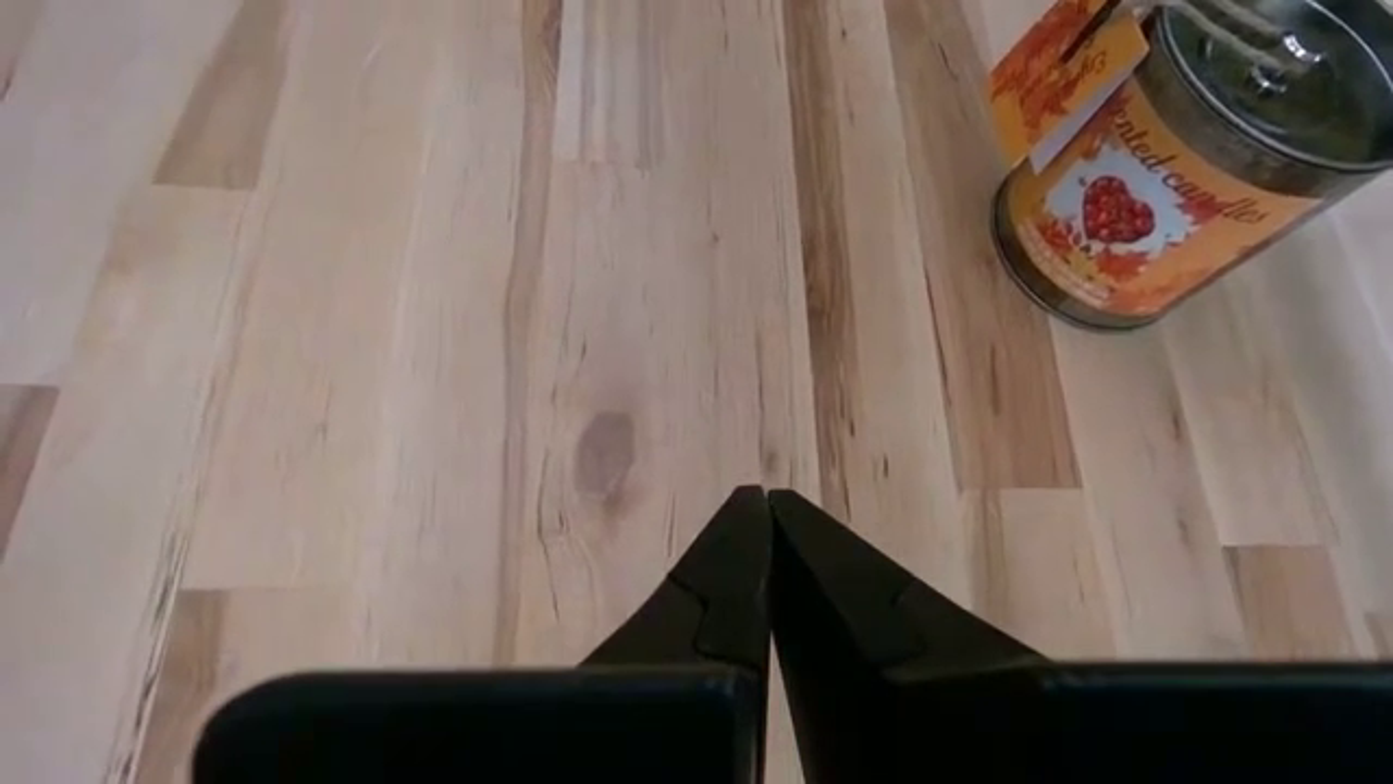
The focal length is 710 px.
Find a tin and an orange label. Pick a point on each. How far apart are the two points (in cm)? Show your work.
Tin: at (1226, 149), depth ≈ 17.5 cm
Orange label: at (1135, 221), depth ≈ 20.3 cm
Difference across the image ≈ 1.3 cm
Depth difference = 20.3 − 17.5 = 2.8 cm
Total distance = √(difference across the image² + depth difference²) = √(1.3² + 2.8²) = 3.1 cm
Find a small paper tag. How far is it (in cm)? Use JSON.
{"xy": [1052, 94], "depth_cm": 20.7}
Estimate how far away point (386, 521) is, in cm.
19.7
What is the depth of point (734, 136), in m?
0.26
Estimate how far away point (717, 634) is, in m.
0.06
